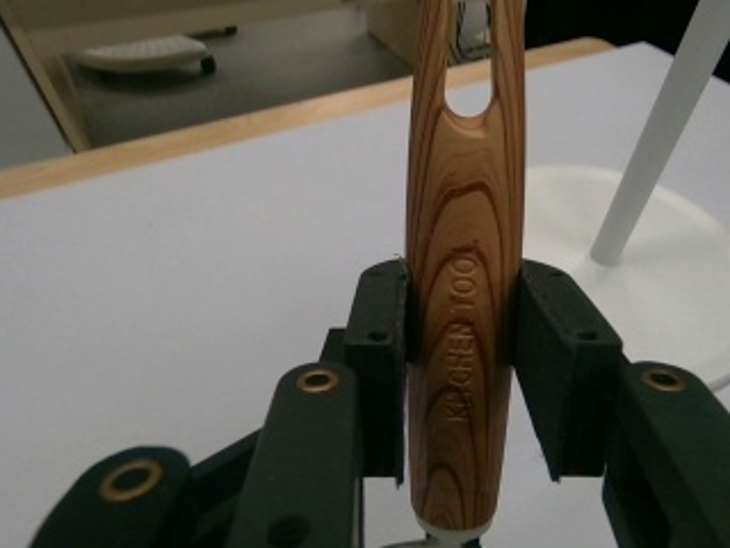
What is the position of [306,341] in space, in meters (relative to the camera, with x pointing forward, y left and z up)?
(0.297, 0.034, -0.040)

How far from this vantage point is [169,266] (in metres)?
0.342

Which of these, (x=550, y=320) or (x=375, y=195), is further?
(x=375, y=195)

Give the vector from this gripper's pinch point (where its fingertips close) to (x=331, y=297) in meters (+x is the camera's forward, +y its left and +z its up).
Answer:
(0.208, 0.041, -0.008)

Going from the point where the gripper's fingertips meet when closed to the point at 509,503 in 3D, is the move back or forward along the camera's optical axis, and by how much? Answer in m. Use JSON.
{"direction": "forward", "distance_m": 0.118}

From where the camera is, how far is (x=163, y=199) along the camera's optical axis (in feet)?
1.284

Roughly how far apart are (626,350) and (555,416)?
235 millimetres

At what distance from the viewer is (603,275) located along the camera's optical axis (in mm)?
319

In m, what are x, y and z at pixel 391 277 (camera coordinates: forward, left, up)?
(0.102, -0.006, -0.001)

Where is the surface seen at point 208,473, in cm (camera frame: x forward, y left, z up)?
(6.7, 2.0, -2.6)

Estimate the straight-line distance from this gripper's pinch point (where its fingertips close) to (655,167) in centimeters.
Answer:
22.6

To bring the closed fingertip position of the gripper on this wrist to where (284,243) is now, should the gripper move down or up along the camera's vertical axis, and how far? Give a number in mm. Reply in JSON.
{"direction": "up", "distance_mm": 29}

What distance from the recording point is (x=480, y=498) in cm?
11.1

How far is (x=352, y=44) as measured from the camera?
6.448 ft

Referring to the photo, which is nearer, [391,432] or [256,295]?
[391,432]

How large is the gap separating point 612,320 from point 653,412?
0.260 meters

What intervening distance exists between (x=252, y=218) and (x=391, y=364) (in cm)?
31.6

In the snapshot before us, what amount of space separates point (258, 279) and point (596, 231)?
0.241 metres

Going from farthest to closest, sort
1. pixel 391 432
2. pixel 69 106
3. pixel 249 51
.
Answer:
pixel 249 51 > pixel 69 106 > pixel 391 432

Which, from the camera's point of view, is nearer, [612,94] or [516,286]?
[516,286]

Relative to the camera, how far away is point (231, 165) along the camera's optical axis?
1.377ft

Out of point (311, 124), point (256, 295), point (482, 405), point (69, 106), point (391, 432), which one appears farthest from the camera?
point (69, 106)

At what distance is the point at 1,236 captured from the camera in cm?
36.7

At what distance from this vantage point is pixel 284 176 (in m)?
0.409

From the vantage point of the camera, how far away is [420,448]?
111mm

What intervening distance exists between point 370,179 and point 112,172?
8.74 inches

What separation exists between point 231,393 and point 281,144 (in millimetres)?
242
